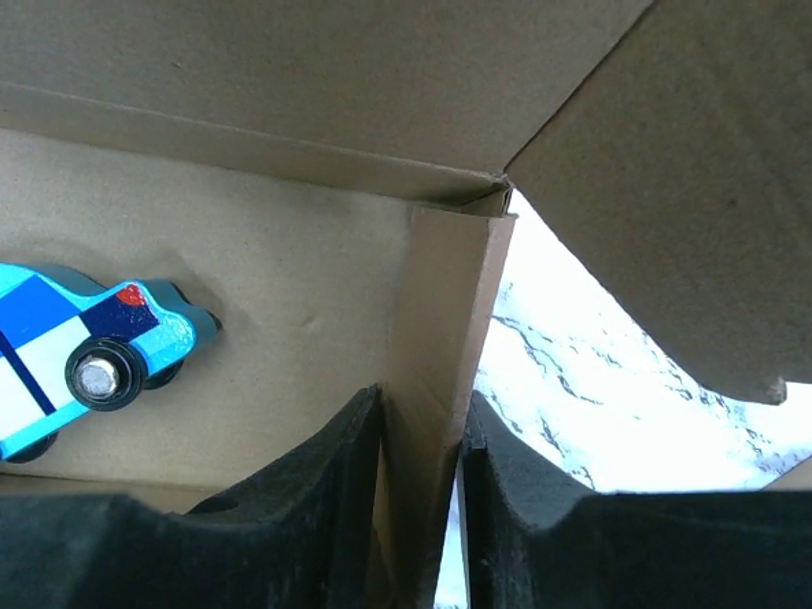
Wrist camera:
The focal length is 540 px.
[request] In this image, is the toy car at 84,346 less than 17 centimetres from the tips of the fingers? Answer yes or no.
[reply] yes
